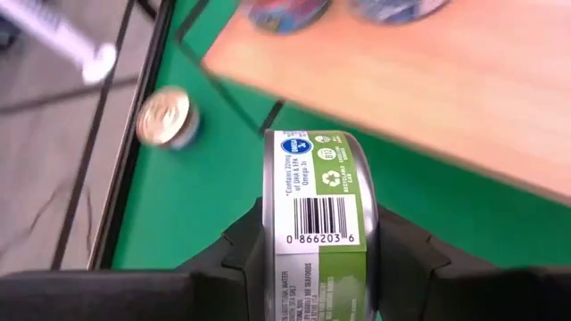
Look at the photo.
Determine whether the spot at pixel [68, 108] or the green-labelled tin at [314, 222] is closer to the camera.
the green-labelled tin at [314, 222]
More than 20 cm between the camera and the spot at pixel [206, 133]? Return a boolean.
true
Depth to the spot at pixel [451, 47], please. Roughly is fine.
19 cm
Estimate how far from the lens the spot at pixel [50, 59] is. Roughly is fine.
229 cm
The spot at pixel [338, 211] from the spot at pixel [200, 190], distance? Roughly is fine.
34 cm
